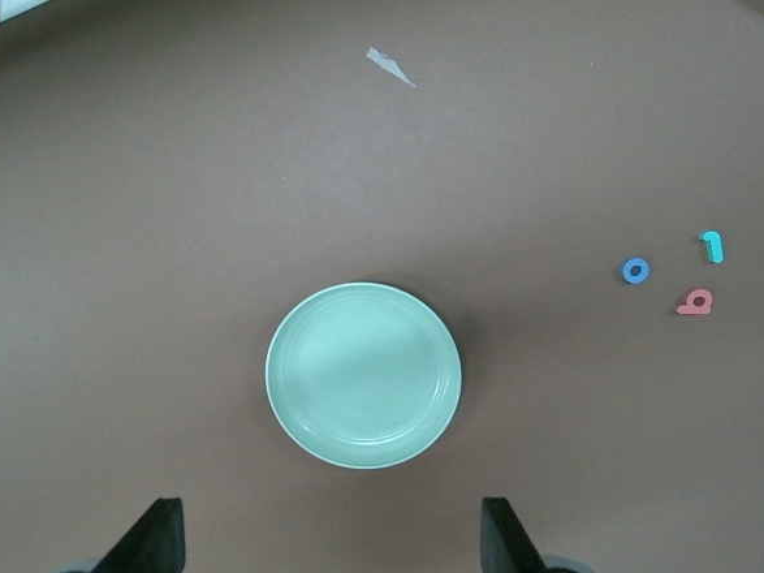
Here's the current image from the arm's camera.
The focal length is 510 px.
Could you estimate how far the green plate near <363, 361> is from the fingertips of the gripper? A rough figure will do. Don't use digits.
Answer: Three hundred fifty-seven millimetres
